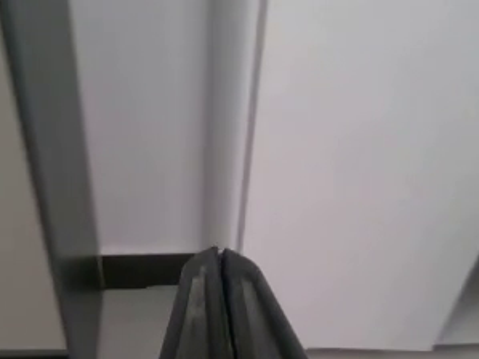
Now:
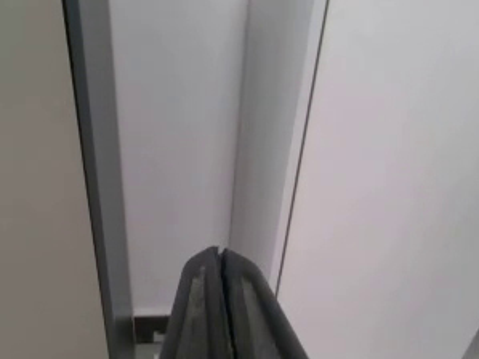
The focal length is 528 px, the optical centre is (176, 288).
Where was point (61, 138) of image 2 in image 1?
out of view
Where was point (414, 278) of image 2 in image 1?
[410, 157]
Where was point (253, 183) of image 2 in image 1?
[220, 59]
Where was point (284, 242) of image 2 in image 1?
[249, 101]
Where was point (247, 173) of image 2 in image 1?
[215, 55]
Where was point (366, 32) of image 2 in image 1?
out of view
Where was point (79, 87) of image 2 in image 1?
out of view
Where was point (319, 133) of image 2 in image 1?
out of view
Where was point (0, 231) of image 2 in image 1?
out of view
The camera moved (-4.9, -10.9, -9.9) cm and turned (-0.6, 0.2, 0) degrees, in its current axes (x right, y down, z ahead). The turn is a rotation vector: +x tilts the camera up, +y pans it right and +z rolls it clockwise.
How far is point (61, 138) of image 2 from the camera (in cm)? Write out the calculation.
Match in image 1: out of view, so can't triangulate
Estimated depth ≈ 43.4 cm
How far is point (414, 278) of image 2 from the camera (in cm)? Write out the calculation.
Match in image 1: (410, 157)
Lens distortion: small
Without the rotation = (410, 157) rotated by (0.6, -0.2, 0) degrees = (408, 151)
Shift in y = 151 - 278 = -127 px
Pixels from centre = 151 - 288 = -137 px
Depth = (focal length × move down - pixels from centre × move ahead) / shift = (528 × (-10.9) - (-137) × (-9.9)) / (-127) = (-5755.2 - 1356.3) / (-127) = -7111.5 / (-127) = 56.0 cm
